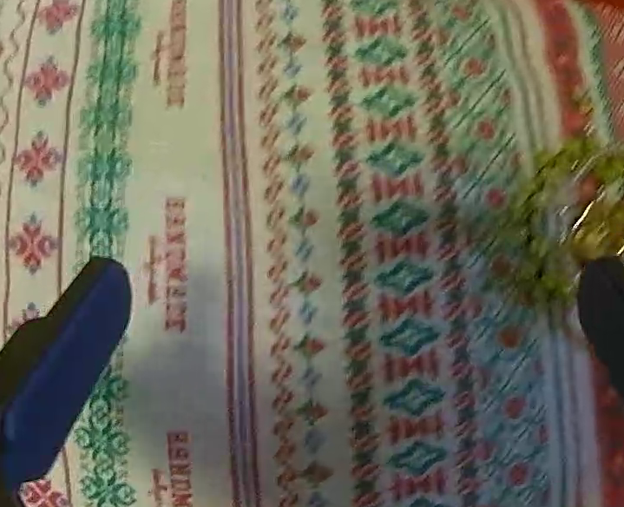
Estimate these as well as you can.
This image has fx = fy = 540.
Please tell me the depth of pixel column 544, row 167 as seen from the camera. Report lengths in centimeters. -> 15.7 centimeters or so.
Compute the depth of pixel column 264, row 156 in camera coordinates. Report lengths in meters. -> 0.158 meters or so.
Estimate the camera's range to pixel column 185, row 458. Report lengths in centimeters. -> I'd say 14.7 centimeters.
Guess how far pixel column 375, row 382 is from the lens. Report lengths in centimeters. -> I'd say 14.8 centimeters.
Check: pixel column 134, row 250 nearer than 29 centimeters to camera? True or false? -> true
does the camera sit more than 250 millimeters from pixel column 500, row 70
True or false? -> false
